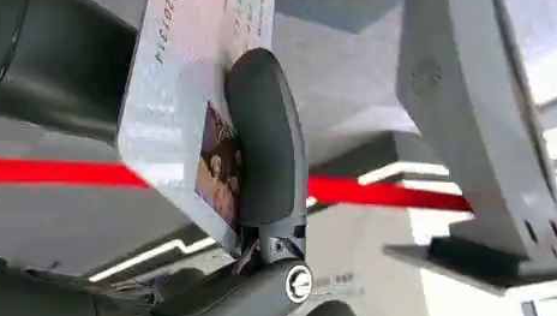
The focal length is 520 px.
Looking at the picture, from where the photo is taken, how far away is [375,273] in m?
3.391

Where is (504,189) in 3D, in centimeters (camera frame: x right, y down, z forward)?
(48.9, 6.9, 113.6)

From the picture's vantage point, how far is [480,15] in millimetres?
1369

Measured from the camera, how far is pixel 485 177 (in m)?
1.159

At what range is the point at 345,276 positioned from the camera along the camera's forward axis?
3594 mm

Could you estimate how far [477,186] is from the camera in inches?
46.24

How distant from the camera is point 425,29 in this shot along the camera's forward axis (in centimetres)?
134.4

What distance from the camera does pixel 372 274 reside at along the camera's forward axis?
3403mm

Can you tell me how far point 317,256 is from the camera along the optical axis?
3.845 metres

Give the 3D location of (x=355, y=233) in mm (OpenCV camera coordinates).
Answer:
(527, 520, 3557)

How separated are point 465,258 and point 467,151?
9.69 inches

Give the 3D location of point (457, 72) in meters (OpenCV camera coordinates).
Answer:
(0.422, -0.200, 1.247)

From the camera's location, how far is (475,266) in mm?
1087
